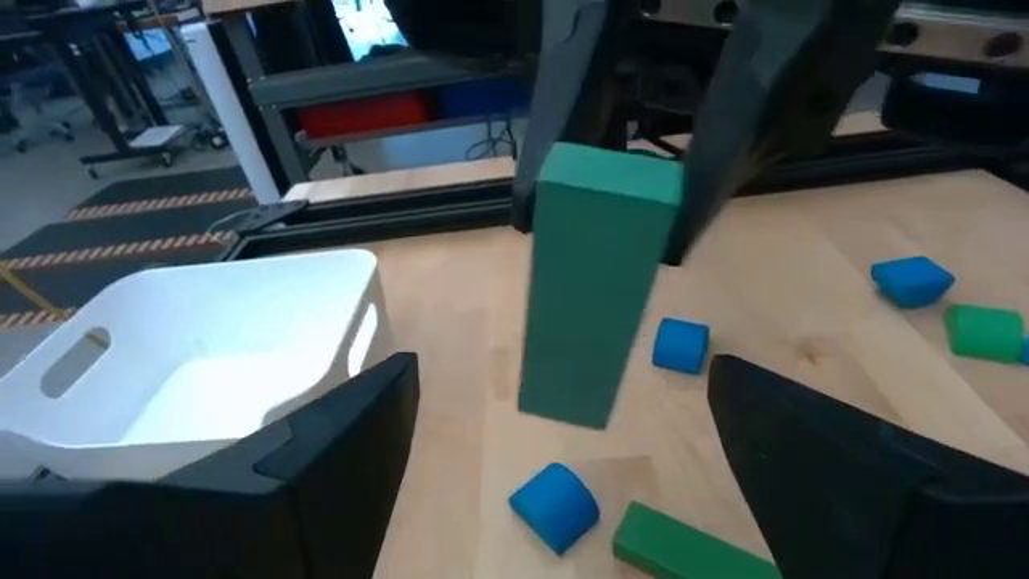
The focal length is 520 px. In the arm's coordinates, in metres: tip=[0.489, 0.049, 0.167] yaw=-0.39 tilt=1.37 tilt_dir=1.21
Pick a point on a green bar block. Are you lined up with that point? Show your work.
Green bar block: at (608, 193)
Going straight down, the gripper lands at: (566, 385)
Offset right in the picture ≈ 0.011 m
Offset up in the picture ≈ 0.000 m
Picture right, in the arm's axes = (cos(yaw), sin(yaw)) = (cos(-0.39), sin(-0.39)) = (0.925, -0.380)
Picture up, in the arm's axes = (-sin(yaw), cos(yaw)) = (0.380, 0.925)
Move = offset right × picture right + offset up × picture up = 0.011 × (0.925, -0.380) + 0.000 × (0.380, 0.925) = (0.010, -0.004) m
Goal = tip + move = (0.489, 0.049) + (0.010, -0.004) = (0.499, 0.045) m
Distance to move = √(0.010² + (-0.004)²) = 0.011 m
Lined up (within 0.02 m)? 0.011 < 0.02, so yes
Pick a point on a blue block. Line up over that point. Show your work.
Blue block: at (555, 507)
Going straight down, the gripper lands at: (566, 385)
Offset right in the picture ≈ -0.015 m
Offset up in the picture ≈ 0.076 m, after correcting for the viewing angle (in raw pixels, the point is below the landing spot)
Picture right, in the arm's axes = (cos(yaw), sin(yaw)) = (cos(-0.39), sin(-0.39)) = (0.925, -0.380)
Picture up, in the arm's axes = (-sin(yaw), cos(yaw)) = (0.380, 0.925)
Move = offset right × picture right + offset up × picture up = -0.015 × (0.925, -0.380) + 0.076 × (0.380, 0.925) = (0.015, 0.076) m
Goal = tip + move = (0.489, 0.049) + (0.015, 0.076) = (0.504, 0.125) m
Distance to move = √(0.015² + 0.076²) = 0.077 m
Lined up before moving (within 0.02 m)? 0.077 ≥ 0.02, so no
